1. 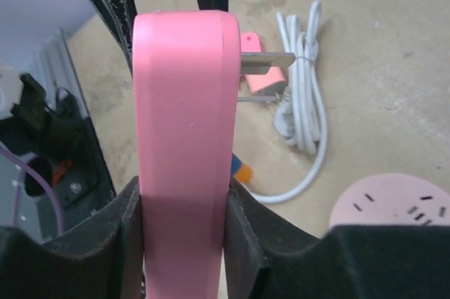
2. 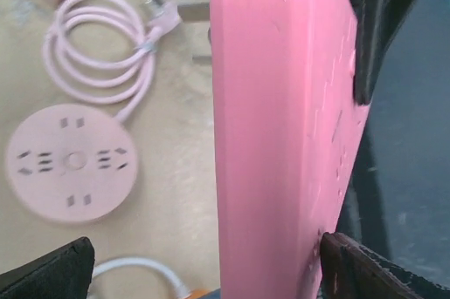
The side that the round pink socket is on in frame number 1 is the right.
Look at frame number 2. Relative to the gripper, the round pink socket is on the left.
